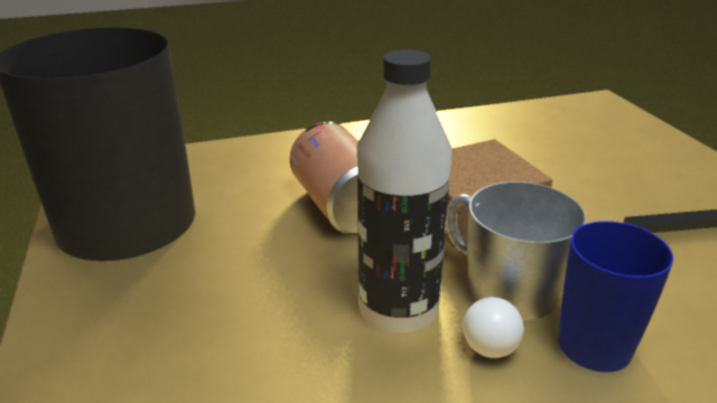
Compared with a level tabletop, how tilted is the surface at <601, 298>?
88°
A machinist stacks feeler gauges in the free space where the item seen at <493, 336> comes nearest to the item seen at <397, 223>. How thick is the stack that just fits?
2.8 cm
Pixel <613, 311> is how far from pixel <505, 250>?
8.3 cm
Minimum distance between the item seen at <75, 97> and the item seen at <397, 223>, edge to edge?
19.1 cm
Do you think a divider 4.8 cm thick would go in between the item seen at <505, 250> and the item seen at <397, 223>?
no
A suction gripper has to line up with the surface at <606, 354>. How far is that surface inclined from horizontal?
84°
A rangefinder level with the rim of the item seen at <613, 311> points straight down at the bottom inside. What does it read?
8.3 cm
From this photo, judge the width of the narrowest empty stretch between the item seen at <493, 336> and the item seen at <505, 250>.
1.3 cm
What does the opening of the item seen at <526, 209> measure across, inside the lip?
8.5 cm
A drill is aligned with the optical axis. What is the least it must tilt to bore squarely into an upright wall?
32°
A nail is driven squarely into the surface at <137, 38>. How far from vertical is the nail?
90°
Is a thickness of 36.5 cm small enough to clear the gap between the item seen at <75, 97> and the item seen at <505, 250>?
no
